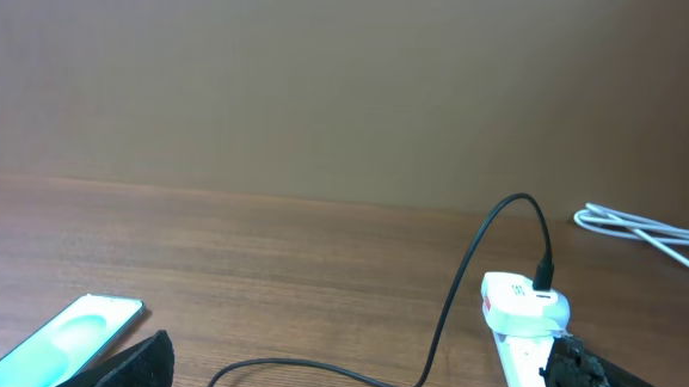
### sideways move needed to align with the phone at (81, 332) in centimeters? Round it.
24 to the left

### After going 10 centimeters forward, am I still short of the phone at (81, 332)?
Yes.

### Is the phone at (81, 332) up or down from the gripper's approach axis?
down

